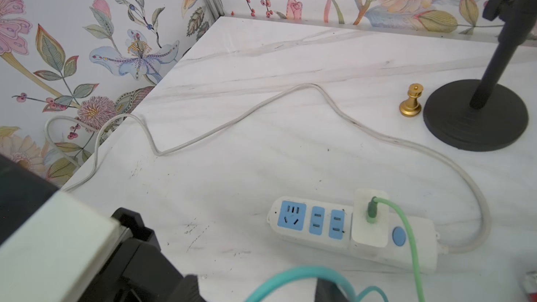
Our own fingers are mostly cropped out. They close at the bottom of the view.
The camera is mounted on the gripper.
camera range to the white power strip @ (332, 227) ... 30 cm
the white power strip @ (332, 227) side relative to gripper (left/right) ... right
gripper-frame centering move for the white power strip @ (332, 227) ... 9 cm to the right, then 12 cm down
